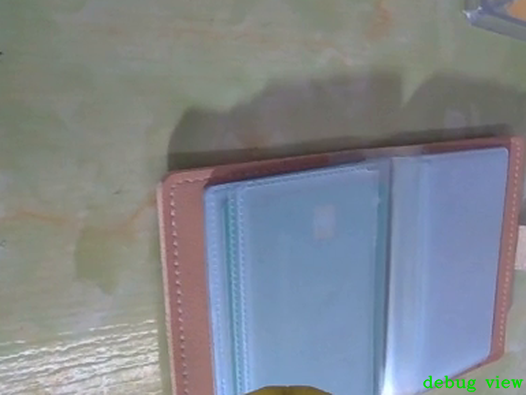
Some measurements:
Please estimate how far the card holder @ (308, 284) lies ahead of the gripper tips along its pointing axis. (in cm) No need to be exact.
Roughly 7 cm ahead of the tips.
